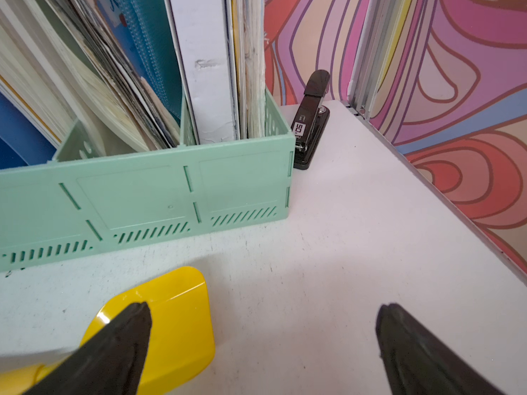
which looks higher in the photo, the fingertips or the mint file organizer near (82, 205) The mint file organizer near (82, 205).
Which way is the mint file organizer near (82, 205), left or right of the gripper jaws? Left.
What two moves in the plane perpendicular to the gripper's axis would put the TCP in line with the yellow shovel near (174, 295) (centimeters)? Left: 7.4 cm; down: 6.7 cm.
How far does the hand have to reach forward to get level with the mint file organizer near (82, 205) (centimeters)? Roughly 9.4 cm.
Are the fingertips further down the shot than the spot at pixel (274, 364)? No.
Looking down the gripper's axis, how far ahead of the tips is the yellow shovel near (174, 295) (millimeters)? Roughly 65 mm.
